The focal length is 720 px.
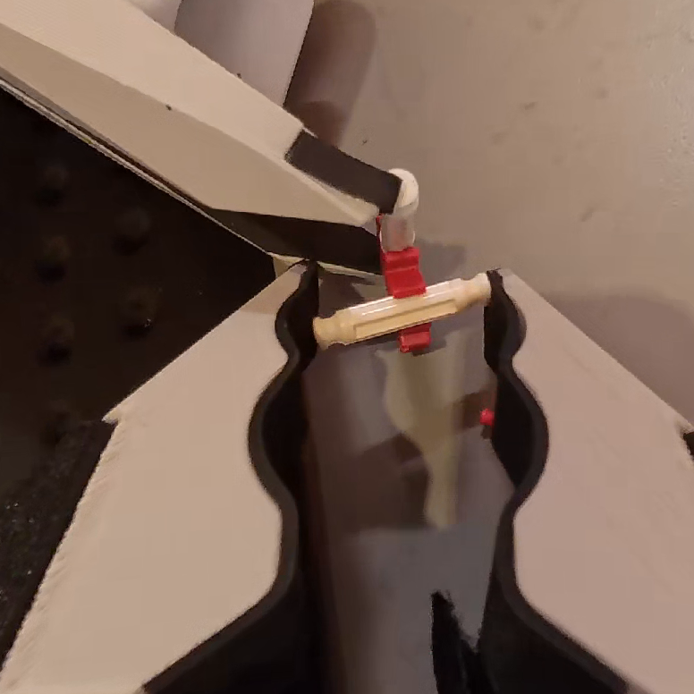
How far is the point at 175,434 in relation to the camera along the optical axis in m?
0.09

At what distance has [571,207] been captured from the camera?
15.2 cm

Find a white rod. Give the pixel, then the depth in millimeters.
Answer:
(402, 210), 108 millimeters

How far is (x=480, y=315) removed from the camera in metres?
0.15

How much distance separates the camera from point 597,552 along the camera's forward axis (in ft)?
0.24

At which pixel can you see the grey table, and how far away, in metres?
(567, 47), 0.160 metres

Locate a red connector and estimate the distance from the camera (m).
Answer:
(404, 280), 0.128 m

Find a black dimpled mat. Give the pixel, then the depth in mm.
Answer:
[28,233], 192 mm

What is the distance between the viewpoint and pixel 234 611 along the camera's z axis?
2.77 inches

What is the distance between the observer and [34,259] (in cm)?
18.9

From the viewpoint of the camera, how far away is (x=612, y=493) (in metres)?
0.08

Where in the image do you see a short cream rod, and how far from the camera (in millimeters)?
(362, 320), 129 millimeters

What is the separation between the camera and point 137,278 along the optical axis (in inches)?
6.85
